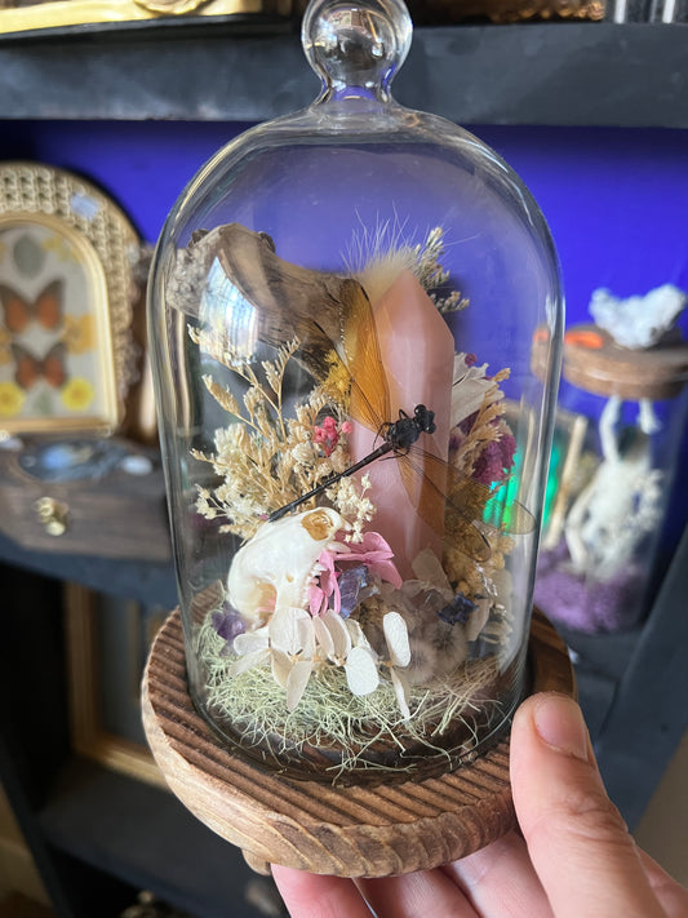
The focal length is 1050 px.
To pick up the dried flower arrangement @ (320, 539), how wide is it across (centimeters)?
~7.9 cm
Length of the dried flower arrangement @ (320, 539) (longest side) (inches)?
~5.1 in
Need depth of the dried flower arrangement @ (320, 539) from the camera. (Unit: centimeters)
~24.5 cm
